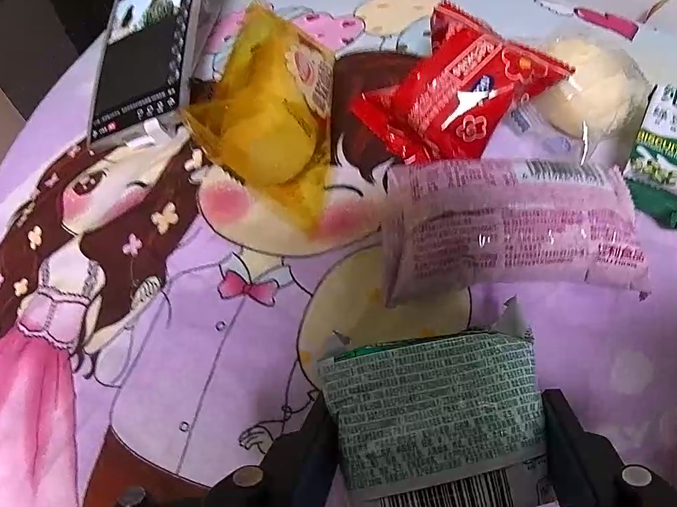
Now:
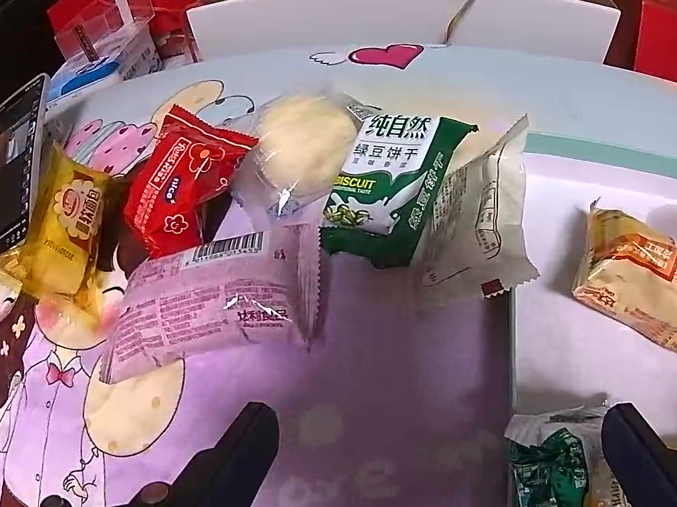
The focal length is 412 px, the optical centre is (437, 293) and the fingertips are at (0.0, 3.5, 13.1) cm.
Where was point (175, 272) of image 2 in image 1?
[511, 182]
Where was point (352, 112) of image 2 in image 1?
[639, 73]
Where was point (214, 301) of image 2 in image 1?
[576, 227]
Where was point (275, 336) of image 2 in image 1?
[617, 276]
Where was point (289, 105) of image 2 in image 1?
[580, 45]
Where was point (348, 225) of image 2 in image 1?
[657, 182]
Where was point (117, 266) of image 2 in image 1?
[345, 162]
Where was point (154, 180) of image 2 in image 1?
[453, 72]
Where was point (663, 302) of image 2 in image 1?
out of view
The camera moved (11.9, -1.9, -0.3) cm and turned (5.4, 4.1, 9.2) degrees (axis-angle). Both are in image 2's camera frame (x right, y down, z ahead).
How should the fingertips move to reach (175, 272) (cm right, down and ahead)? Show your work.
In image 1: (511, 182)
Lens distortion: too large to triangulate
Estimated depth ~ 14.4 cm
Right of the camera ~ -10.7 cm
Down from the camera ~ -0.9 cm
From the fingertips = (right, down, depth) - fingertips = (-10.7, -0.9, 14.4) - (0.0, 3.5, 13.1) = (-10.7, -4.4, 1.3) cm
Between the fingers? no
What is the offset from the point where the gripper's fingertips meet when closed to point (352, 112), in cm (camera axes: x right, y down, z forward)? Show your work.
In image 1: (639, 73)
Lens distortion: too large to triangulate
Estimated depth ~ 19.8 cm
Right of the camera ~ -4.5 cm
Down from the camera ~ -9.5 cm
From the fingertips = (right, down, depth) - fingertips = (-4.5, -9.5, 19.8) - (0.0, 3.5, 13.1) = (-4.5, -13.0, 6.7) cm
Between the fingers? no
